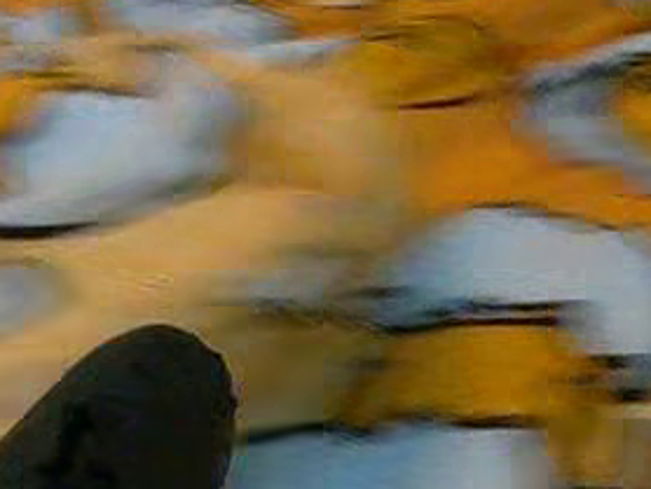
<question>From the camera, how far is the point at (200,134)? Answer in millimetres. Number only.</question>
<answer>368</answer>
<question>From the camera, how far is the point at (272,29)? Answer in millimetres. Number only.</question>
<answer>594</answer>
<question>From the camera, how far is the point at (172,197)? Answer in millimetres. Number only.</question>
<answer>348</answer>
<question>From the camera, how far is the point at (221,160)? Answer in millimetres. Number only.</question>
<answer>356</answer>
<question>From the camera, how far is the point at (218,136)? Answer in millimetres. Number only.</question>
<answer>364</answer>
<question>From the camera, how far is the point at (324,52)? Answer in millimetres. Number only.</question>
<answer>525</answer>
